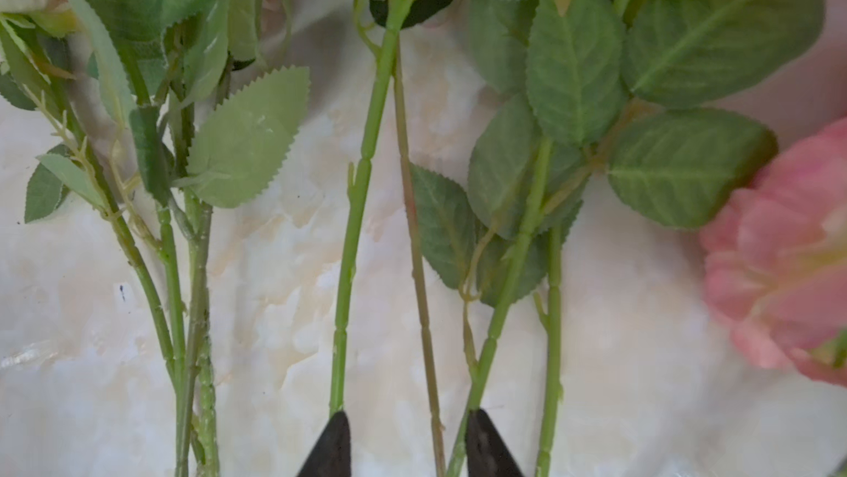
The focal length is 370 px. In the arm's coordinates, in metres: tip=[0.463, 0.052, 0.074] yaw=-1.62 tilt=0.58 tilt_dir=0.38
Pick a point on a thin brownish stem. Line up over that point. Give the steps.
Thin brownish stem: at (415, 262)
Going straight down, the gripper lands at: (440, 360)
Gap right in the picture ≈ -0.010 m
Gap up in the picture ≈ 0.038 m
Picture right, in the arm's axes = (cos(yaw), sin(yaw)) = (cos(-1.62), sin(-1.62)) = (-0.049, -0.999)
Picture up, in the arm's axes = (-sin(yaw), cos(yaw)) = (0.999, -0.049)
Move = gap right × picture right + gap up × picture up = -0.010 × (-0.049, -0.999) + 0.038 × (0.999, -0.049) = (0.038, 0.008) m
Goal = tip + move = (0.463, 0.052) + (0.038, 0.008) = (0.501, 0.060) m
Distance to move = √(0.038² + 0.008²) = 0.039 m
Lined up already (within 0.02 m)? 0.039 ≥ 0.02, so no
